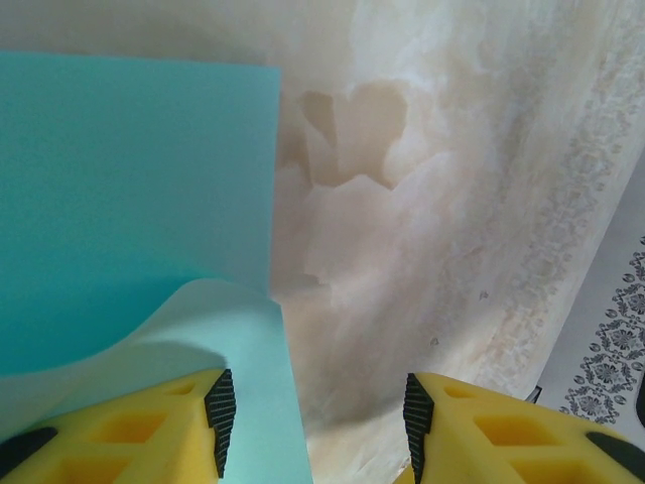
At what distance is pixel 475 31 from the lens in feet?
0.393

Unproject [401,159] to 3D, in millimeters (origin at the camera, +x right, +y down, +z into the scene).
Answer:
(25, -25, 116)

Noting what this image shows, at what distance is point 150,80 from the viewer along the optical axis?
0.059 metres

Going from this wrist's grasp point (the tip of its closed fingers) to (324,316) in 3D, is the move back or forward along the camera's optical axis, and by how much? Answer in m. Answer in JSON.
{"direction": "forward", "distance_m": 0.022}

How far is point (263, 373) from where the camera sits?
4.08 inches

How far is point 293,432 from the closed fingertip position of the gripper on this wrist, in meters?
0.041

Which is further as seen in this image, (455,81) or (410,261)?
(410,261)

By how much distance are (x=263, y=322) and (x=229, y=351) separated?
0.010m

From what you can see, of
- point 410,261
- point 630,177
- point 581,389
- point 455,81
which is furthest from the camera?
point 581,389

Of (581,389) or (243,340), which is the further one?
(581,389)

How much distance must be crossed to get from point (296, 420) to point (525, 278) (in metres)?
0.230

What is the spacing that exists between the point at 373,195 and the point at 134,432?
8.0 cm

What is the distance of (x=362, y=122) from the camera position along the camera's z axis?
98mm

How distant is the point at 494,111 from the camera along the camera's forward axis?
149mm

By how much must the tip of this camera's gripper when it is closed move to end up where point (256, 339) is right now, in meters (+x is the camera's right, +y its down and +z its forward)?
(-0.015, -0.011, 0.003)

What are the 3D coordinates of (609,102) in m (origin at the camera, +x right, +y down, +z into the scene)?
(0.209, -0.102, 0.279)

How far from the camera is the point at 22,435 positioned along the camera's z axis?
0.062 metres

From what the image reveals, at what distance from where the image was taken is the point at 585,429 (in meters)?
0.064

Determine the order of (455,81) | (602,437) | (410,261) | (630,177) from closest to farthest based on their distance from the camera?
(602,437), (455,81), (410,261), (630,177)

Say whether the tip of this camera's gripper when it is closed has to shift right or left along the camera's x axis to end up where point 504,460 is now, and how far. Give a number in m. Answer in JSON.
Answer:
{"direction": "right", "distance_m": 0.026}

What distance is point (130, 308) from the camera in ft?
0.230

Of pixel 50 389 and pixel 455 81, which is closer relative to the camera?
pixel 50 389

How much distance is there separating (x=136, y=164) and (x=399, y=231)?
0.088 meters

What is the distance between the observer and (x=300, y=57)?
0.255 feet

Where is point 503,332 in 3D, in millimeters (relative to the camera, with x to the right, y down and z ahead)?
(142, 66, 298)

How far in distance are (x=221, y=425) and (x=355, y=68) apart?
0.280 feet
